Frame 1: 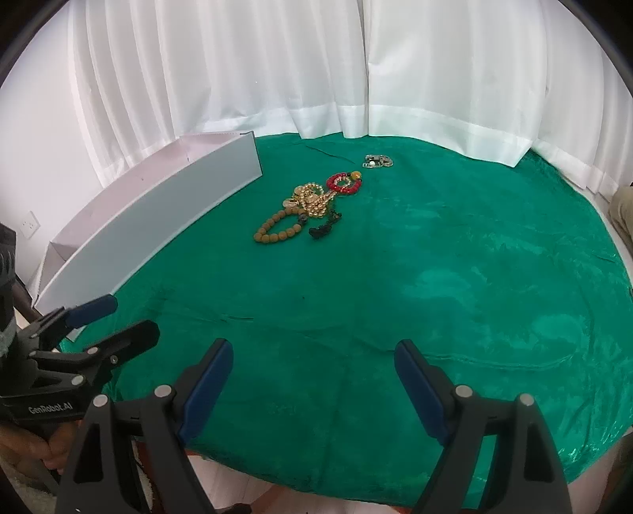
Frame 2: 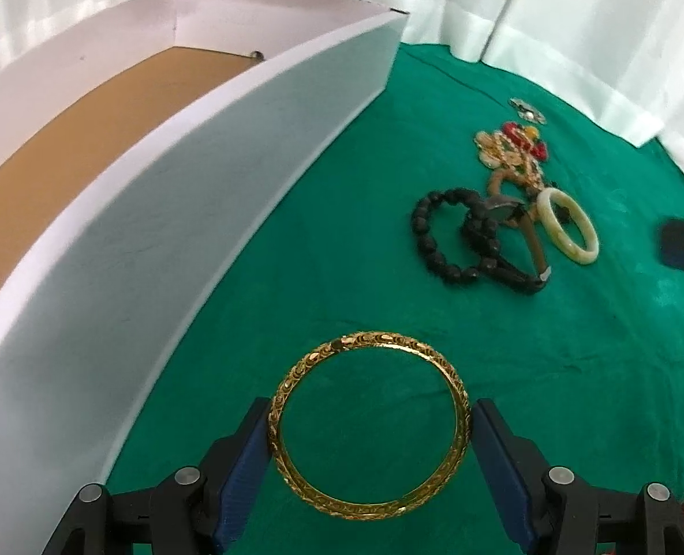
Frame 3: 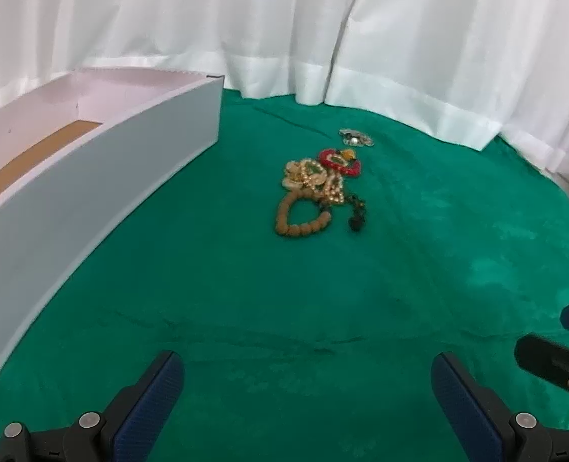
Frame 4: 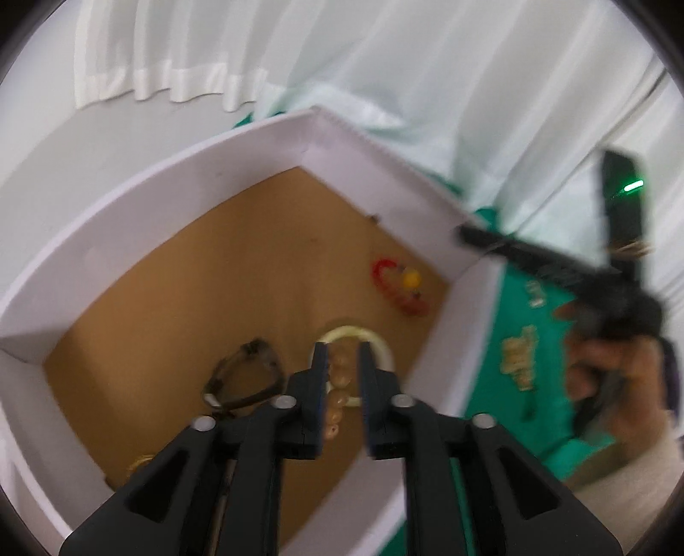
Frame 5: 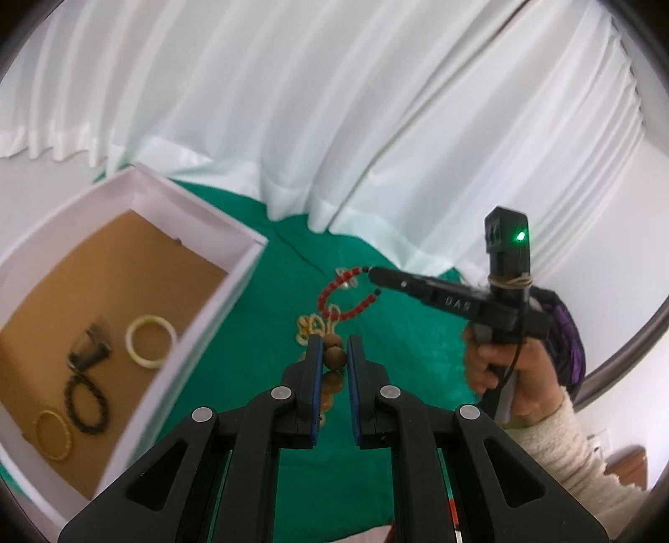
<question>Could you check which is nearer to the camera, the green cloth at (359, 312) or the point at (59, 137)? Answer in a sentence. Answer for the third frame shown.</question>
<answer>The nearer one is the green cloth at (359, 312).</answer>
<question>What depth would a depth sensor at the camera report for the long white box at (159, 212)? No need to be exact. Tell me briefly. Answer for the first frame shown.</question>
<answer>Estimated at 0.32 m.</answer>
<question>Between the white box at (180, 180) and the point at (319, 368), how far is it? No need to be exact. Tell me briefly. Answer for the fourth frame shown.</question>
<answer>About 0.23 m apart.</answer>
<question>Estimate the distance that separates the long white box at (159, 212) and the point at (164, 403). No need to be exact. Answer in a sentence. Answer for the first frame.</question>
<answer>The distance is about 0.35 m.</answer>
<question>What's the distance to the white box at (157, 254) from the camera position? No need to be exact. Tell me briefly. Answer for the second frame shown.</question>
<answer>Somewhere near 0.12 m.</answer>
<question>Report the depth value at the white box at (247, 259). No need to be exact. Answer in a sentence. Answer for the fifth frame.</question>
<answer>Its depth is about 0.35 m.</answer>
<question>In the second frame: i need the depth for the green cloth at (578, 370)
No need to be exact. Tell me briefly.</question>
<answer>Depth: 0.19 m.</answer>
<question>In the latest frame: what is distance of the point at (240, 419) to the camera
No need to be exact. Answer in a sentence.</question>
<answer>It's 0.07 m away.</answer>
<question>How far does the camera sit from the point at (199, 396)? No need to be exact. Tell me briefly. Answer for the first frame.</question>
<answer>Estimated at 0.07 m.</answer>
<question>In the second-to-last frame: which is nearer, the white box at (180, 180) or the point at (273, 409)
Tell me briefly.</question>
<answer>the point at (273, 409)</answer>
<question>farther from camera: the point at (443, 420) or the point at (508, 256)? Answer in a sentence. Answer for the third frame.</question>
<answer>That would be the point at (508, 256).</answer>
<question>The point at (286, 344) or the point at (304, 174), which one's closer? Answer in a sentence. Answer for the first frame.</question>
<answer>That's the point at (286, 344).</answer>
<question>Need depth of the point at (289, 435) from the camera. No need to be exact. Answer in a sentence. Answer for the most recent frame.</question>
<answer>It's 0.06 m away.</answer>
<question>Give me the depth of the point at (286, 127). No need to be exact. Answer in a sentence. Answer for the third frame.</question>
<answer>I'd say 0.51 m.</answer>
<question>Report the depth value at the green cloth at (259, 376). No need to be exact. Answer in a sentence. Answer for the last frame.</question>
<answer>The camera is 0.35 m from the green cloth at (259, 376).</answer>
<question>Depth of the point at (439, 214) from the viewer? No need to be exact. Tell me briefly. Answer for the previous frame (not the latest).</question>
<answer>0.30 m.</answer>
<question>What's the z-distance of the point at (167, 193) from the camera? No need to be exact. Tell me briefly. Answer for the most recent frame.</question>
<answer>Roughly 0.36 m from the viewpoint.</answer>
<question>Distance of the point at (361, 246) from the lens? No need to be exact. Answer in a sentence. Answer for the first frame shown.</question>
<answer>Its depth is about 0.29 m.</answer>
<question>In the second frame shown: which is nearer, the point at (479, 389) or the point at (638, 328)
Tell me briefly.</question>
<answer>Should be the point at (479, 389).</answer>
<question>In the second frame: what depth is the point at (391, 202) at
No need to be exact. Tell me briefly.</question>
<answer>Depth: 0.25 m.</answer>
